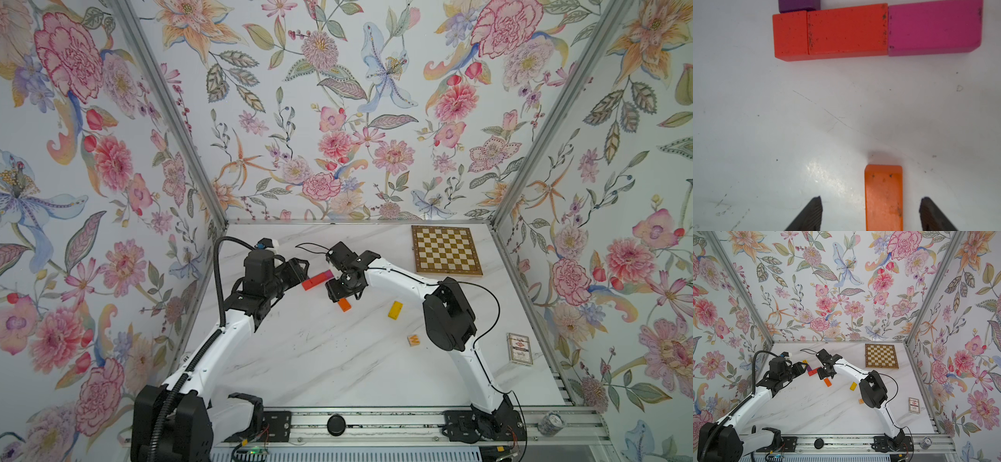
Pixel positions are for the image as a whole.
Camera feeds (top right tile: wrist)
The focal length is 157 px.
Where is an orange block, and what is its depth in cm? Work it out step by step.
Location: (883, 208)
Endpoints: (865, 208), (903, 208)
Span in pixels = 903 − 865 = 38 px
Real span ≈ 2.8 cm
Depth = focal length × real span / span in pixels = 157 × 2.8 / 38 = 11.6 cm
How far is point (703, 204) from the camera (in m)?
0.167
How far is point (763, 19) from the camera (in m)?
0.138
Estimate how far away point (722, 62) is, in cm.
14.8
